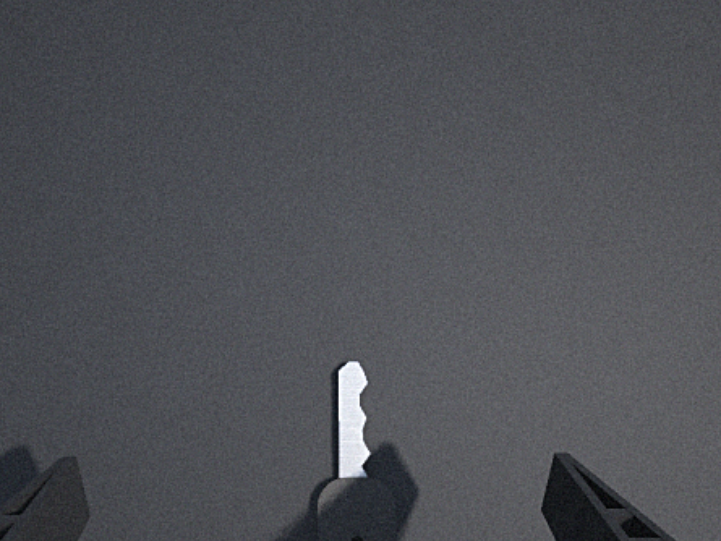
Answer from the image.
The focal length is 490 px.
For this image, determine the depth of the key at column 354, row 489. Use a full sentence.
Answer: Along the camera's viewing axis, the key at column 354, row 489 is 132 mm out.
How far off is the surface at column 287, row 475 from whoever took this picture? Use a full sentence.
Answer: Along the camera's viewing axis, the surface at column 287, row 475 is 134 mm out.
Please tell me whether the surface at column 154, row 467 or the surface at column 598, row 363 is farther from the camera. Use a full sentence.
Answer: Between the surface at column 154, row 467 and the surface at column 598, row 363, the object deeper in the scene is the surface at column 598, row 363.
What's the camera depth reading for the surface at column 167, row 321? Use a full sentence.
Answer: The depth of the surface at column 167, row 321 is 146 mm.
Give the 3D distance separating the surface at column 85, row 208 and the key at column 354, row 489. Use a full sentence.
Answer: distance from the surface at column 85, row 208 to the key at column 354, row 489 is roughly 120 mm
